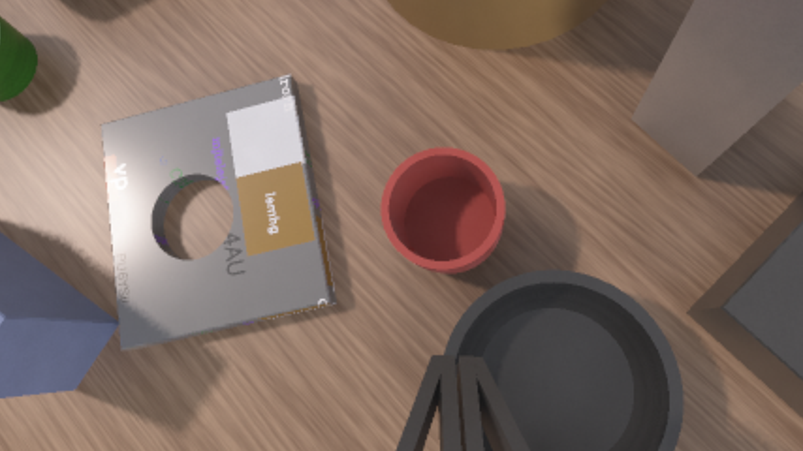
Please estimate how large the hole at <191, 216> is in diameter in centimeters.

3

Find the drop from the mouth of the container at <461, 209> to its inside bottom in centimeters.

2

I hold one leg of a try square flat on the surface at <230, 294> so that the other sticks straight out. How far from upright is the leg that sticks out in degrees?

0

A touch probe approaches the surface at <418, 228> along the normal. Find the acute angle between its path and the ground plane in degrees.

89

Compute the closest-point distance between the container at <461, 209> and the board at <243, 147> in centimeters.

2

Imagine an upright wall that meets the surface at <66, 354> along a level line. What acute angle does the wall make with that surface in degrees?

0

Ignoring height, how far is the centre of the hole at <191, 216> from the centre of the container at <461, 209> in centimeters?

8

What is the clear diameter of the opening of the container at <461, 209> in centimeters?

3

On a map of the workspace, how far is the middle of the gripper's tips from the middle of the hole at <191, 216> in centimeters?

10

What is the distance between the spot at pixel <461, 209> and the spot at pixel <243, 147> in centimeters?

7

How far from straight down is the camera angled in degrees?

13

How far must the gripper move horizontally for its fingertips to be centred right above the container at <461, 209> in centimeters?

4

